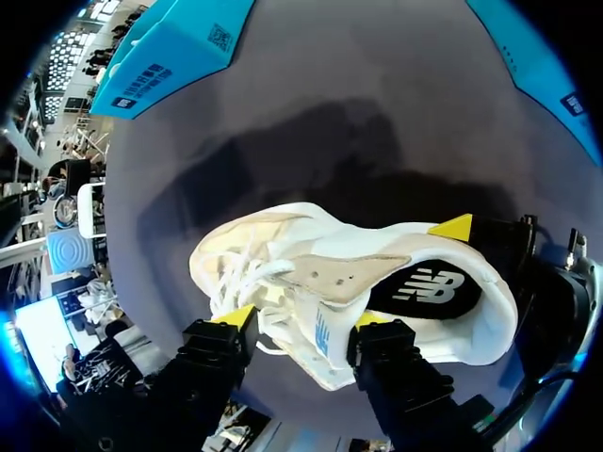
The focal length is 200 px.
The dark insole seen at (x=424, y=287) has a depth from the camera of 13 centimeters.
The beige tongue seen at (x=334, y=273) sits 9 centimeters from the camera.
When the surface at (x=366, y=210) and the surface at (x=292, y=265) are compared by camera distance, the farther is the surface at (x=366, y=210).
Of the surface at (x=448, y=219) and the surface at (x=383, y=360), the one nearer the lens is the surface at (x=383, y=360).
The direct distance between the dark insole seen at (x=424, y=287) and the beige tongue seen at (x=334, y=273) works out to 9 centimeters.
